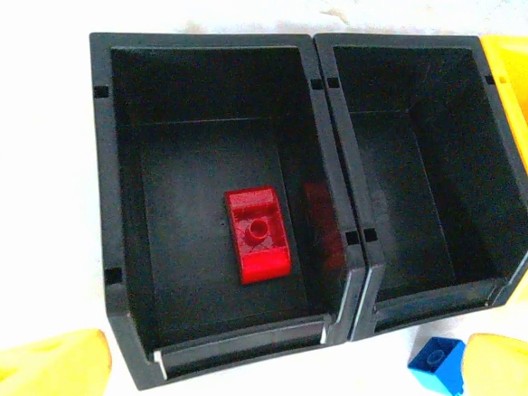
If this photo were mirrored horizontally, would the red lego at x=258, y=228 appear to the left or right of the blue brick at x=437, y=363?
a. left b. right
b
If the red lego at x=258, y=228 is dragged toward the blue brick at x=437, y=363, which side of the red lego at x=258, y=228 trails, right or left?
a. right b. left
b
If fog creeps into the image from the bottom edge, which of the blue brick at x=437, y=363 or the red lego at x=258, y=228 is swallowed first?
a. the red lego b. the blue brick
b
Would a line sliding down from the top of the photo reach the red lego at x=258, y=228 before the blue brick at x=437, y=363?
a. yes b. no
a
